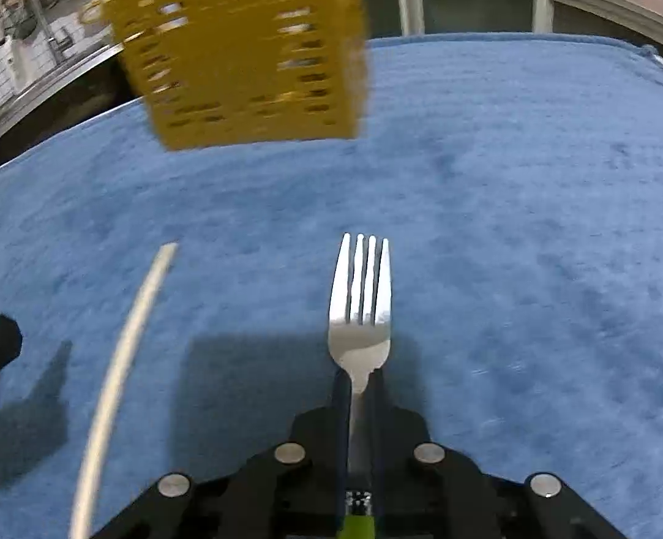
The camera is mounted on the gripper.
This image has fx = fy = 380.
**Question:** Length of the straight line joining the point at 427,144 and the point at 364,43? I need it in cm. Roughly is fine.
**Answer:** 8 cm

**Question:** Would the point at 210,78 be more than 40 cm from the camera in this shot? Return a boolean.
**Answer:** False

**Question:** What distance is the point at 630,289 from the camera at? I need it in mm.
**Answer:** 130 mm

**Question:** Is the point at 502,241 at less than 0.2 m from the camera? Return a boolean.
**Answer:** True

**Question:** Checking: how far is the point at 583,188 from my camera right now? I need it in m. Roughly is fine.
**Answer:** 0.17 m

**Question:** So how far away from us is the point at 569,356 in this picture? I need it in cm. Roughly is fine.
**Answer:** 12 cm

